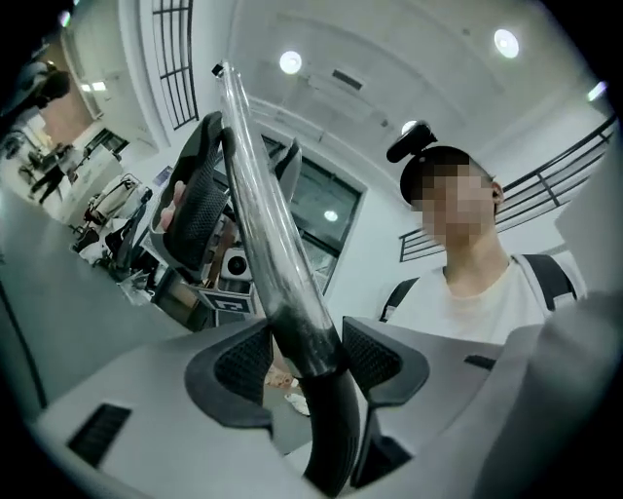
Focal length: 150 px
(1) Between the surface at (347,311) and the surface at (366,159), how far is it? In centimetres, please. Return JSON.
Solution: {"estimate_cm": 355.7}
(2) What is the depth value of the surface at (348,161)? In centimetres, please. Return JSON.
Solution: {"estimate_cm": 350.4}
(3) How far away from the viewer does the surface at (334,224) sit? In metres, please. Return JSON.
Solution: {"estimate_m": 3.439}
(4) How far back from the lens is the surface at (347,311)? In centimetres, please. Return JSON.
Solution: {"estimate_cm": 258.2}
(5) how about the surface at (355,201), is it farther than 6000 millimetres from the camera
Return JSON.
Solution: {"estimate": false}
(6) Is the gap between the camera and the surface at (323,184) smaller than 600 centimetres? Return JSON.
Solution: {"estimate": true}
